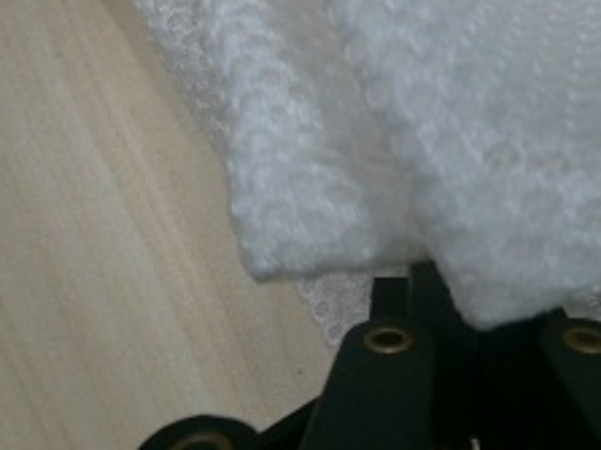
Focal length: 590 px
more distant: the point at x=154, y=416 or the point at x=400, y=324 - The point at x=154, y=416
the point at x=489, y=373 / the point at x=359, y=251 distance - 2 cm
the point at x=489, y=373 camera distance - 7 cm
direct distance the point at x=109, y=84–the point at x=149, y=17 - 2 cm
